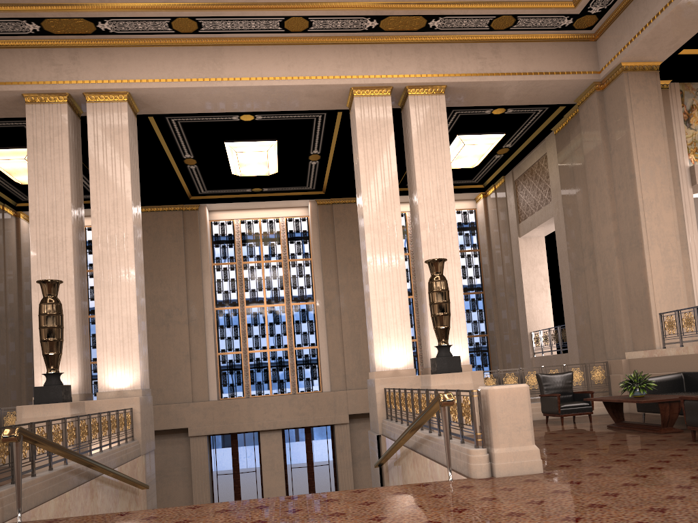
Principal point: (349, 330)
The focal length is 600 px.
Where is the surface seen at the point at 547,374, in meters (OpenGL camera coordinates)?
(3.30, -0.74, -10.01)

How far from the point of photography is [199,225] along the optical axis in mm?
17367

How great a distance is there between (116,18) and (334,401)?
34.7ft

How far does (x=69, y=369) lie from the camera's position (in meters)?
10.1

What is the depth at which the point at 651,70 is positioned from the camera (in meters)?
11.0

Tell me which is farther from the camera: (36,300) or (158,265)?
(158,265)

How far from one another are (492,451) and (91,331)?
582 inches

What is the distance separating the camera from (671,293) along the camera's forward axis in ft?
35.0

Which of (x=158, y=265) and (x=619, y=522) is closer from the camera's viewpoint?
(x=619, y=522)

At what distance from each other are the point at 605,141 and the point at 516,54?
2384 mm

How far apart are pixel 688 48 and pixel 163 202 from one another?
12976 millimetres

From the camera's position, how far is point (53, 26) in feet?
32.9

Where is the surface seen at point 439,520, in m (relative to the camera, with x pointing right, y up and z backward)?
(0.60, -1.25, -3.95)

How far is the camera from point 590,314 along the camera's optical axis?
12651 mm

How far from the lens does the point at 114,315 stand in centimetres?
1030

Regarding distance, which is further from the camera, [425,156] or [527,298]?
[527,298]

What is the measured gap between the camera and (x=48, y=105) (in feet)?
34.5

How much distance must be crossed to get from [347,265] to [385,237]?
6.74 meters

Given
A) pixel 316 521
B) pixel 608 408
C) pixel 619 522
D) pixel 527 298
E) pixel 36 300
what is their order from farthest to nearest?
1. pixel 527 298
2. pixel 36 300
3. pixel 608 408
4. pixel 316 521
5. pixel 619 522

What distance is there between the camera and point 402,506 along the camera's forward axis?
445cm

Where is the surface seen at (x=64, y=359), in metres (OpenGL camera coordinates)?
(-4.81, -0.50, -10.14)

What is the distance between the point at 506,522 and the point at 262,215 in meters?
15.5

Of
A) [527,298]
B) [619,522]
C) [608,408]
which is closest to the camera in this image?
[619,522]
